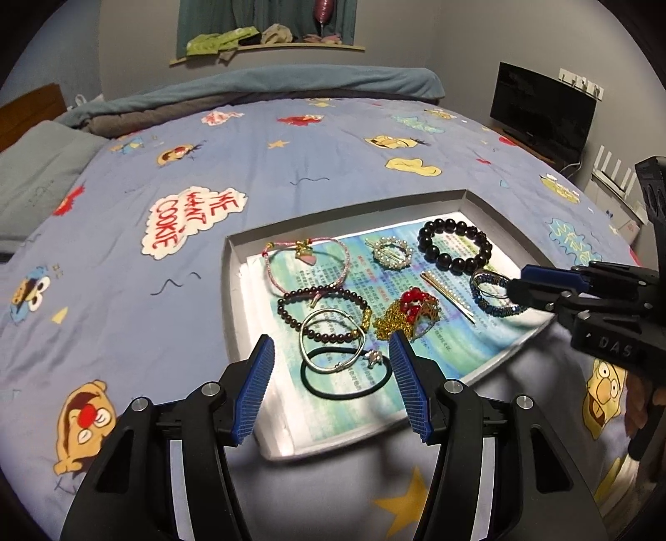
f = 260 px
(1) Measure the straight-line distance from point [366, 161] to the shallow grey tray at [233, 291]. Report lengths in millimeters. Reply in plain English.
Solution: Taking depth into account, point [366, 161] and the shallow grey tray at [233, 291] are 331 mm apart.
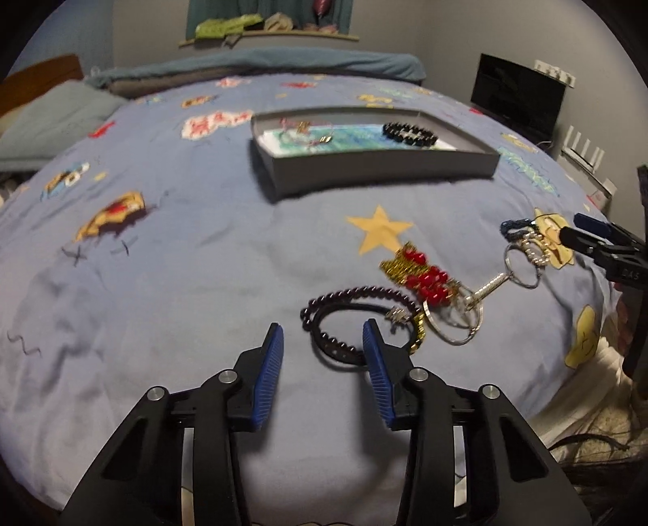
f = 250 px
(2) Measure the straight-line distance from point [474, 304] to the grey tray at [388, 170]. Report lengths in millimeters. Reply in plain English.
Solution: Taking depth into account, point [474, 304] and the grey tray at [388, 170] are 139 mm apart.
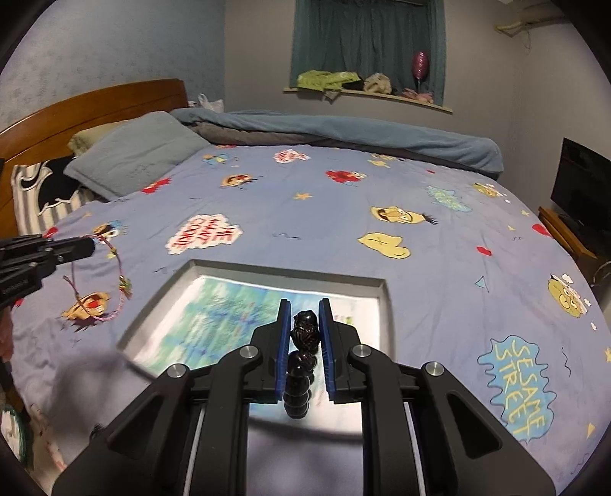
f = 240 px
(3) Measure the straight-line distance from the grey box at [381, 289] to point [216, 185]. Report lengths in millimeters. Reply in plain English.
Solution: Taking depth into account, the grey box at [381, 289] and point [216, 185] are 599 mm apart.
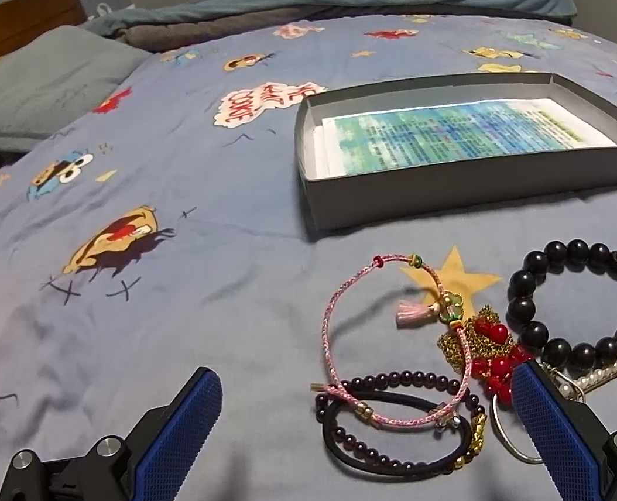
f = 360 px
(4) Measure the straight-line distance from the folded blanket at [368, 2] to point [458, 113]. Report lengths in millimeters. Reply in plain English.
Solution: Taking depth into account, the folded blanket at [368, 2] and point [458, 113] are 962 mm apart.
